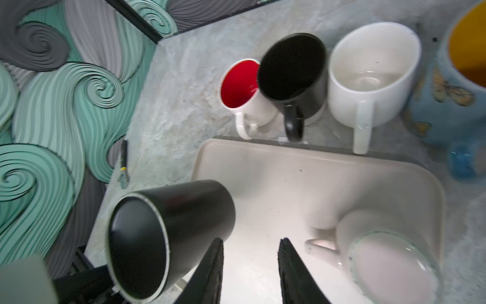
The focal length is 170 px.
Question: Do you know how far the fingertips are from the beige tray at (294, 189)? A rough figure will do. Tell me briefly.
Answer: Looks like 19cm.

Question: With 50cm more along my pointing direction, would I still be short of the white mug at (375, 57)? Reply YES or NO.
Answer: NO

Question: How much should the claw move across and up or down to aim at the white mug at (375, 57)? A rough figure will do. Tell me briefly.
Answer: 17cm right and 9cm up should do it.

